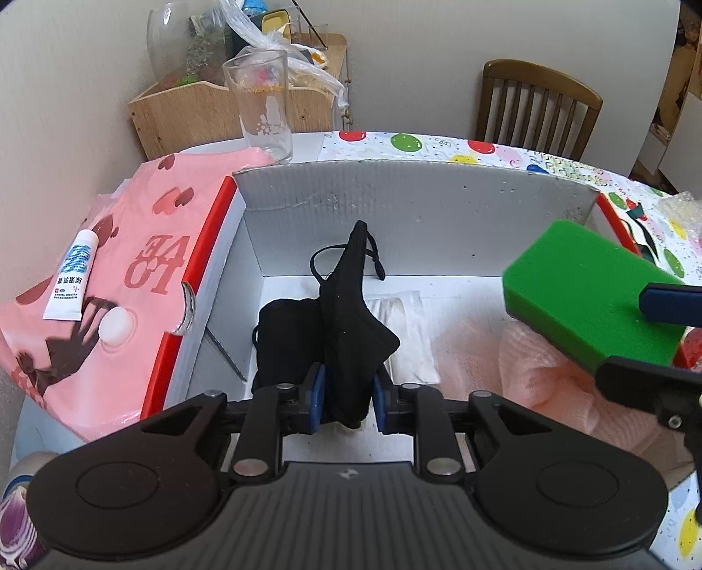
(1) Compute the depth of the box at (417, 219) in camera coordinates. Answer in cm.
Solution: 22.7 centimeters.
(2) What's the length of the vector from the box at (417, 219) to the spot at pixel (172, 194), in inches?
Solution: About 11.0 inches apart.
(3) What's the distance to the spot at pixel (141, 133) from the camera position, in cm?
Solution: Looks like 41.9 centimeters.
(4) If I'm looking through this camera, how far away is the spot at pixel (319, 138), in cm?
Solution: I'd say 41.6 centimeters.
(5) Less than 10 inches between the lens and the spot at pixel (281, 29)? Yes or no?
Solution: No.
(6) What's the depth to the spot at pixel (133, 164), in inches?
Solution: It's roughly 17.4 inches from the lens.
